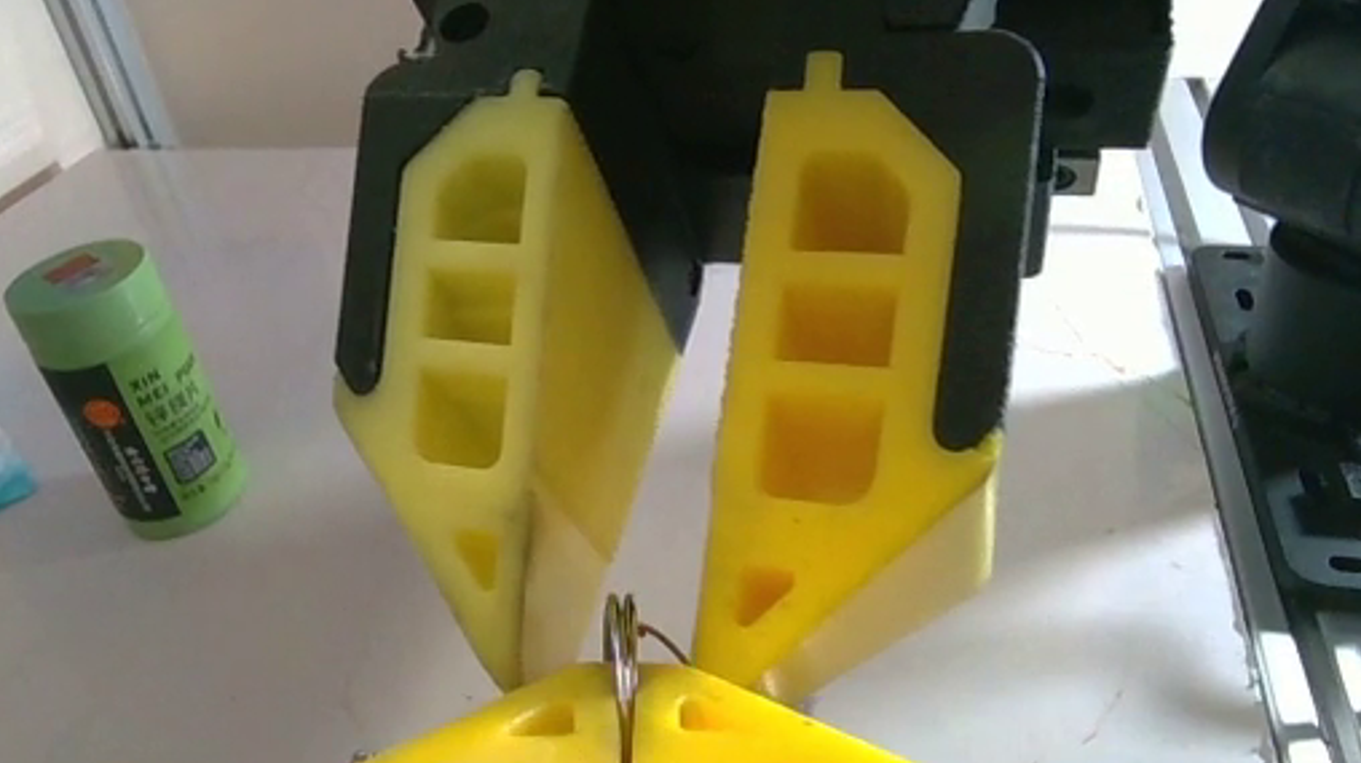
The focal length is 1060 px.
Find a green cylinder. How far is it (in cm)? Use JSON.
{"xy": [103, 330], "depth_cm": 35.6}
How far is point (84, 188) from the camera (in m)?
0.726
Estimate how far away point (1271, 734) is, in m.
0.279
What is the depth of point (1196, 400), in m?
0.390
